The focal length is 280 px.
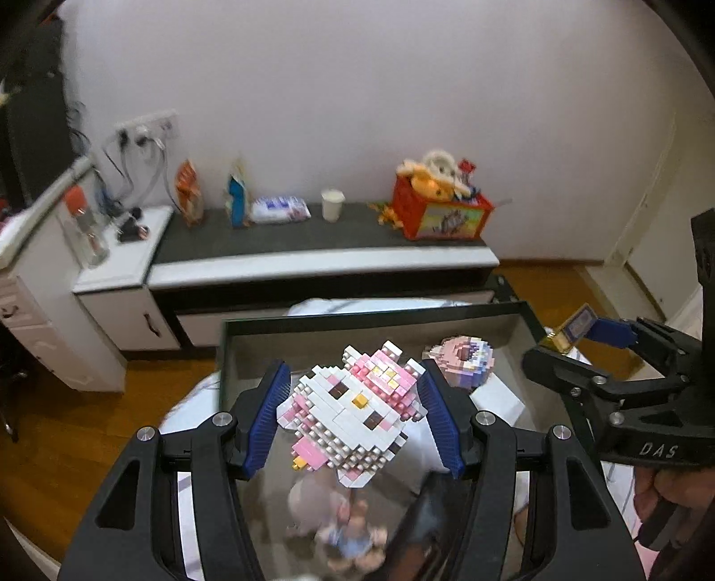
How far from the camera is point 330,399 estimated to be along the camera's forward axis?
3.36 inches

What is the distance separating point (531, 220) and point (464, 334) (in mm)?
1538

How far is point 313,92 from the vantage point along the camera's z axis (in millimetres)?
694

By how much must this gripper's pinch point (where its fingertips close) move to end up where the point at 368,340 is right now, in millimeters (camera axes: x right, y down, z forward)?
(15, 4, 93)

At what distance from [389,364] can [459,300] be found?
0.984 metres

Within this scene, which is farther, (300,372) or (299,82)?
(299,82)

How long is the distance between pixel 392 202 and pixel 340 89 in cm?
48.7

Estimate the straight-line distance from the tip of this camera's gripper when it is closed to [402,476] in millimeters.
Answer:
115

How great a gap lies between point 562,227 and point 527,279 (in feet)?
1.551

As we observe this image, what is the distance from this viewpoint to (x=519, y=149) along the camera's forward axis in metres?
0.979

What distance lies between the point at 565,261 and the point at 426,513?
243.0 centimetres

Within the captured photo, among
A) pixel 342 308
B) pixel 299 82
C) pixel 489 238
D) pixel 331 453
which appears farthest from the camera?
pixel 489 238

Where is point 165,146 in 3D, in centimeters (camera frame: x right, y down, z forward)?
(-61.8, -48.9, 66.5)

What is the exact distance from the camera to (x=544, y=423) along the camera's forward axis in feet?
0.663

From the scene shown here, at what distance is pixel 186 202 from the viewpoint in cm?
74.1

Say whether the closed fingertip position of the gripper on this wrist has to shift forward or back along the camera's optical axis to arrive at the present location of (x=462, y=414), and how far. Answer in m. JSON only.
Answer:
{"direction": "back", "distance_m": 0.052}

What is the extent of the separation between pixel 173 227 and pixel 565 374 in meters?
1.046

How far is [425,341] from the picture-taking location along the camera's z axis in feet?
0.790

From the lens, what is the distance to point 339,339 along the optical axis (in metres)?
0.215

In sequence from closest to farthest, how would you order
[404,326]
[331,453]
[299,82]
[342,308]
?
[331,453] < [404,326] < [342,308] < [299,82]

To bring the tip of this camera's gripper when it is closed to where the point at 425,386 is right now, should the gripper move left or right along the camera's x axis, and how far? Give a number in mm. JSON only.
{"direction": "right", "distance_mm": 30}

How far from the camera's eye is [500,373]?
243 millimetres

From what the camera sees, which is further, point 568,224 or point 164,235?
point 568,224

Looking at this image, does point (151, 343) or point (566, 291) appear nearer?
point (151, 343)

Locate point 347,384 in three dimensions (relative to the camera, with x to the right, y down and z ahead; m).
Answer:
(-0.001, 0.031, 0.092)

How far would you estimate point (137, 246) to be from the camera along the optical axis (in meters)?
0.664

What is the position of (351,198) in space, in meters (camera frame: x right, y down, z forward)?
(0.004, -0.375, 1.037)
